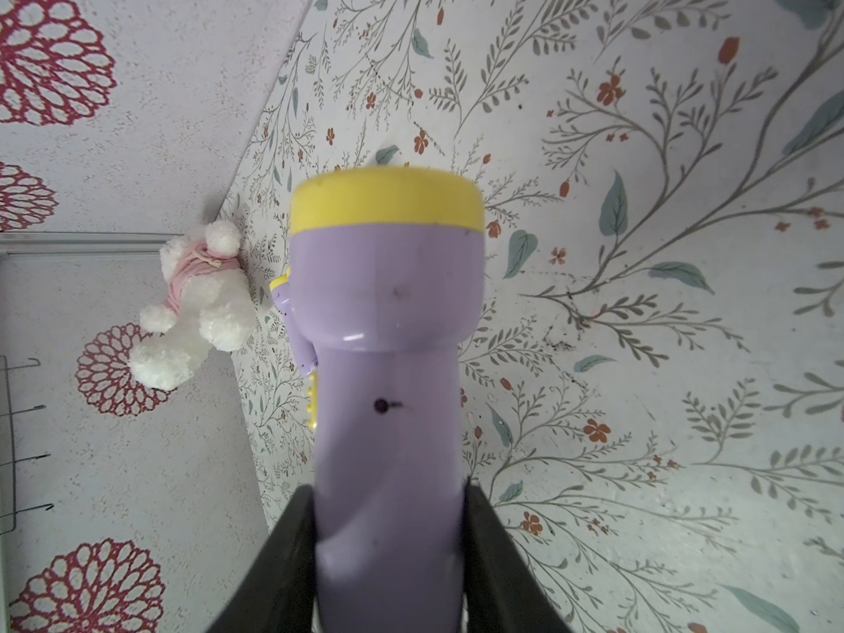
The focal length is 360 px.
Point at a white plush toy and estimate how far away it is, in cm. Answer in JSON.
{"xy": [208, 313], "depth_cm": 48.7}
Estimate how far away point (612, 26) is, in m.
0.194
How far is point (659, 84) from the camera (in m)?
0.182
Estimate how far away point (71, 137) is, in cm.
50.8
